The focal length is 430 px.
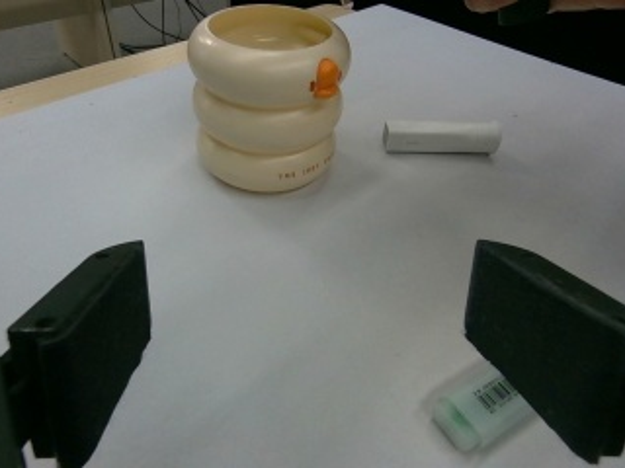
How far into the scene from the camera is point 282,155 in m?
0.273

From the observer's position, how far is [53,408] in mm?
62

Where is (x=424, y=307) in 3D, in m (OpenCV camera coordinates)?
(0.062, 0.041, 0.245)

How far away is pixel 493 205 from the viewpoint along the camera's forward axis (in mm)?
317

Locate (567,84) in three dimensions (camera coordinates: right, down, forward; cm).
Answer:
(27.2, -16.0, 47.8)

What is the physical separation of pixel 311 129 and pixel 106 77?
0.304 meters

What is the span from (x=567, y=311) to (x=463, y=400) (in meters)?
0.132

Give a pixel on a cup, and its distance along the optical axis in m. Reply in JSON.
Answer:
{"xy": [266, 119], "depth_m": 0.253}

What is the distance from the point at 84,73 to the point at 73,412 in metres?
0.486

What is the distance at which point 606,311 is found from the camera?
7.2 centimetres

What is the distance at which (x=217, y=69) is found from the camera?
23.8 centimetres

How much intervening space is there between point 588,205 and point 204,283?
11.14 inches

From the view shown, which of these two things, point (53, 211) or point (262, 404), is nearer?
point (262, 404)

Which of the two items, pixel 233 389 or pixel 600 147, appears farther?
pixel 600 147

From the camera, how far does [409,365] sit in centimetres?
21.7

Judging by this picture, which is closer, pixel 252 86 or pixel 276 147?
pixel 252 86

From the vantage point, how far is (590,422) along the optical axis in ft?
0.240

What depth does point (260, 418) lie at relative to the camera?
0.619ft
